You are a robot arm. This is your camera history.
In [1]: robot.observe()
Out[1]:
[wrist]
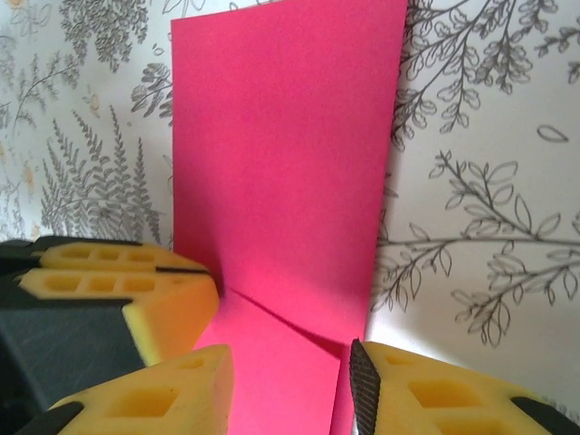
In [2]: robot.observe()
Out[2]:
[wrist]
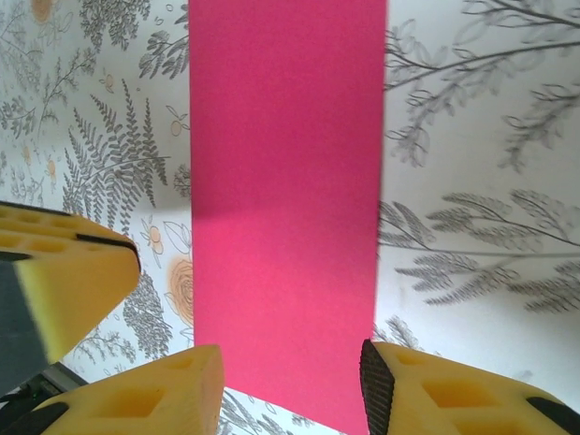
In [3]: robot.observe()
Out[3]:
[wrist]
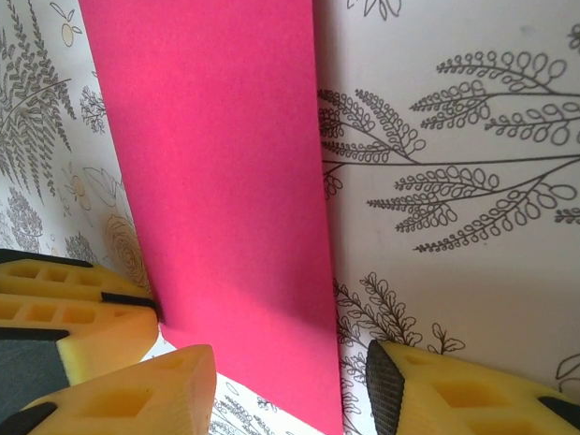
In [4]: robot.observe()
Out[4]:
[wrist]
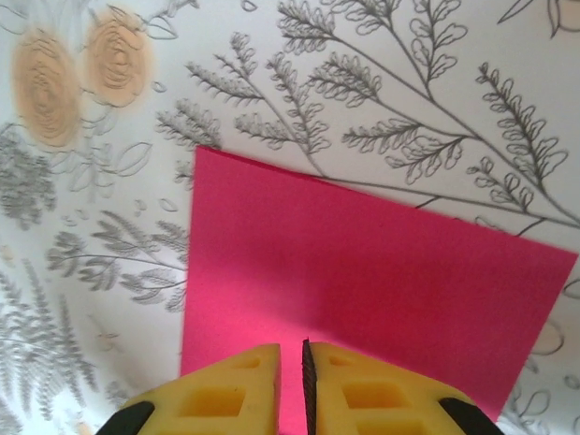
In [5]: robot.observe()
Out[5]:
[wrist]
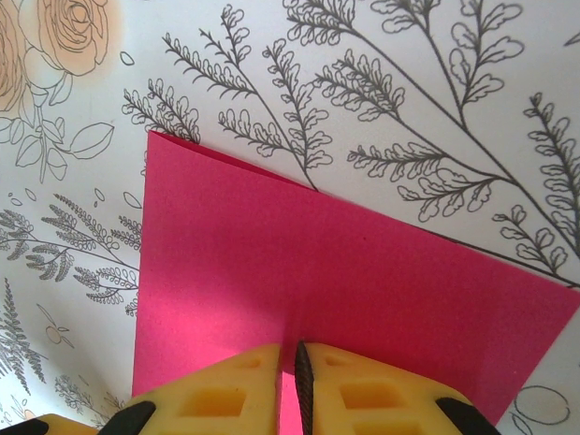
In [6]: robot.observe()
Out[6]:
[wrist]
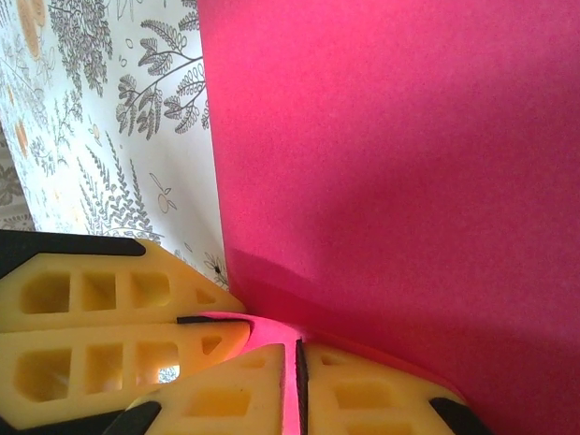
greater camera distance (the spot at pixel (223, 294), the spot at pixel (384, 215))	the spot at pixel (223, 294)
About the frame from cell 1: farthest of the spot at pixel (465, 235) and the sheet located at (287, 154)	the sheet located at (287, 154)
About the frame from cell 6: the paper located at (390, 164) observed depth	6.3 centimetres
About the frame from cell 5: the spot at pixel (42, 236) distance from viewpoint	12.7 centimetres
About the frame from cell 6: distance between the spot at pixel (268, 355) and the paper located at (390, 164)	4.9 centimetres
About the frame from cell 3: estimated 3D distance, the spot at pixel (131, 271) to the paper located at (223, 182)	8.8 centimetres
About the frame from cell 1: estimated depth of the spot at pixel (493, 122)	8.0 centimetres
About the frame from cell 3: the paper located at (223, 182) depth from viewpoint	10.5 centimetres
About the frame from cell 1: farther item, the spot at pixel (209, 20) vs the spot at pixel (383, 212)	the spot at pixel (209, 20)
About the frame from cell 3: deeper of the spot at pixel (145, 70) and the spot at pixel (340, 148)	the spot at pixel (145, 70)
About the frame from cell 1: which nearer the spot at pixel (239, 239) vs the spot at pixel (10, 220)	the spot at pixel (239, 239)
